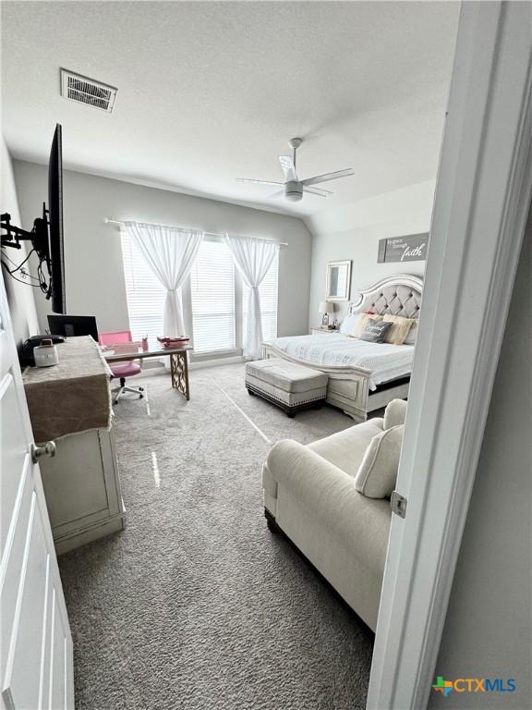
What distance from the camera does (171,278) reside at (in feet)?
14.5

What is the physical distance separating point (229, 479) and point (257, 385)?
1564mm

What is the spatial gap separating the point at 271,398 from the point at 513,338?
2.96m

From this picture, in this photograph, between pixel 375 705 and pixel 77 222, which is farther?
pixel 77 222

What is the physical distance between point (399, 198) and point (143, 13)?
12.0ft

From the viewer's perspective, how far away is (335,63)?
183 cm

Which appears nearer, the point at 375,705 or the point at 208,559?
the point at 375,705

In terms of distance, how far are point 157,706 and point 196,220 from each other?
4951mm

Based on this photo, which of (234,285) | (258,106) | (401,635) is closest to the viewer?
(401,635)

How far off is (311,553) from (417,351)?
47.0 inches

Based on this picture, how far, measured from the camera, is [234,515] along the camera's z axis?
1852 mm

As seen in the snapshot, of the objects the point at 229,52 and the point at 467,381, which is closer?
the point at 467,381

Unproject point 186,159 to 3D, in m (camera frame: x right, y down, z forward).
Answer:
(-0.90, -2.19, 3.18)

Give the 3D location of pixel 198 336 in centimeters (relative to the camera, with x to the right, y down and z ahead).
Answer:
(-119, -33, 498)

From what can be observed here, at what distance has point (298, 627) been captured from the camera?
1249 millimetres

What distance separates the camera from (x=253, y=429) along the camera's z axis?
9.70 feet

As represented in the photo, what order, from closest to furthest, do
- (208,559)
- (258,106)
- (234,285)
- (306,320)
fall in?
(208,559)
(258,106)
(234,285)
(306,320)

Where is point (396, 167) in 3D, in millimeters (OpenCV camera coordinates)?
(1529, -2188, 3314)

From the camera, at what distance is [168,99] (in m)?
2.17

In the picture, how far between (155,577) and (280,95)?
322 cm

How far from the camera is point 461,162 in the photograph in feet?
1.68

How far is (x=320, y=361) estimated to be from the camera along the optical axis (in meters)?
3.51

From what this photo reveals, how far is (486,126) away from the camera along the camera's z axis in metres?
0.48
